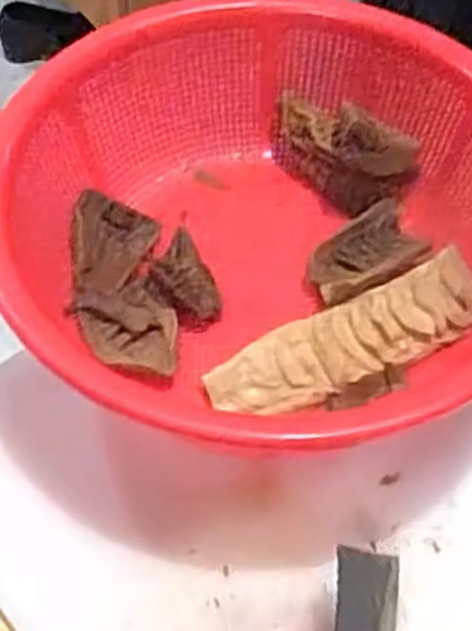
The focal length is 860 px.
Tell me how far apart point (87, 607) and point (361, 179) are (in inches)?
12.32

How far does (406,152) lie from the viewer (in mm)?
540

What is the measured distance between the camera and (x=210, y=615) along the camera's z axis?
45.6 cm

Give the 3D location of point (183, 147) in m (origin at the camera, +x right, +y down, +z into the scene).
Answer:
(-0.037, -0.120, 0.607)

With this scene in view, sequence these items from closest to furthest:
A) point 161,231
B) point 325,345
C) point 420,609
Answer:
1. point 420,609
2. point 325,345
3. point 161,231

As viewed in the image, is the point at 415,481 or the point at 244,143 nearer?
the point at 415,481

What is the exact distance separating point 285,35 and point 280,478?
0.288 metres

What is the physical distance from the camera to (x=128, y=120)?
0.579 m

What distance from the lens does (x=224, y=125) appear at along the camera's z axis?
0.602 metres

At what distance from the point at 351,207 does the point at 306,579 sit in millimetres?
251

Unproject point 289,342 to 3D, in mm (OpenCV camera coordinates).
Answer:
(32, 16, 515)

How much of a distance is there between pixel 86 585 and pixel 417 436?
199 millimetres

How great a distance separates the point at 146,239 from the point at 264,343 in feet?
0.370

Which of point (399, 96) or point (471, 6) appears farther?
point (471, 6)

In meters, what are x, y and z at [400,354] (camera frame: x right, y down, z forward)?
(0.098, 0.023, 0.515)

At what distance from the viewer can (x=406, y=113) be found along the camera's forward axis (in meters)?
0.566

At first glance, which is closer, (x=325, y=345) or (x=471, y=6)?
(x=325, y=345)

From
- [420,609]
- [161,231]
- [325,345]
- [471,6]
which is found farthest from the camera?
[471,6]

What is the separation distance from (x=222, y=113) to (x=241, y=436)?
290mm

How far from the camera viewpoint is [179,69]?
0.575 m

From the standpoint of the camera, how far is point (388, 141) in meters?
0.539

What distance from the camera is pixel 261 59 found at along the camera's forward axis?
573 millimetres

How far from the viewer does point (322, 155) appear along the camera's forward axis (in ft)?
1.911
